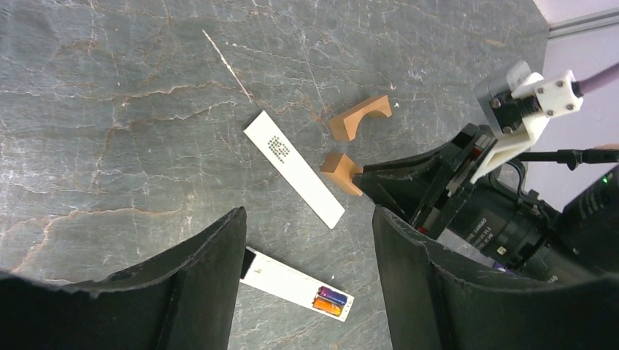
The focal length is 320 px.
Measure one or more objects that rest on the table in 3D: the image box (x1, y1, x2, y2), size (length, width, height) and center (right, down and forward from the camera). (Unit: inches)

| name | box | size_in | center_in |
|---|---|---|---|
| wooden arch block | [328, 95, 392, 141] | [3.0, 1.1, 1.0] | [2.2, -2.6, 14.0] |

